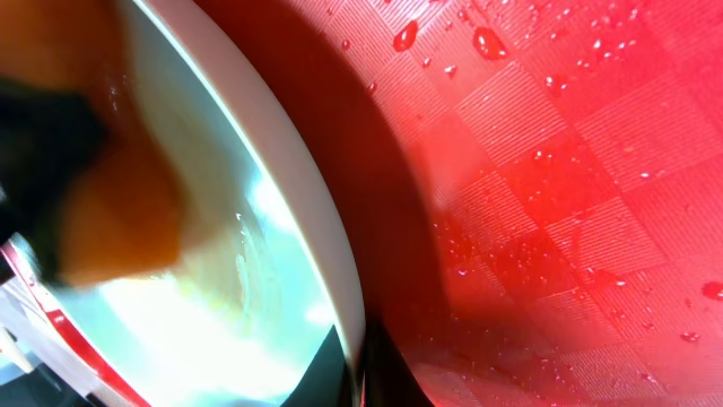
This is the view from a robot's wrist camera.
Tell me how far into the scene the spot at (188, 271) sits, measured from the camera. 0.127 meters
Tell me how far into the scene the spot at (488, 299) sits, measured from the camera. 0.073 meters
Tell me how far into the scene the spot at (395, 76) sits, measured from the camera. 0.061 meters
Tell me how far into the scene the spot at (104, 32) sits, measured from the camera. 0.088 meters
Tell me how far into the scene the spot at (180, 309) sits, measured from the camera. 0.142 meters
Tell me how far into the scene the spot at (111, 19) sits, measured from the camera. 0.086 meters
